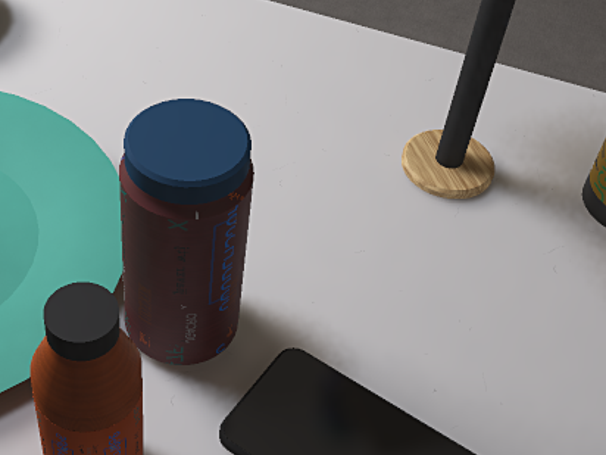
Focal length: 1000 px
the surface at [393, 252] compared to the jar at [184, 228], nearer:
jar at [184, 228]
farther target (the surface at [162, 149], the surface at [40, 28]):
surface at [40, 28]
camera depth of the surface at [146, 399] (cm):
51.7
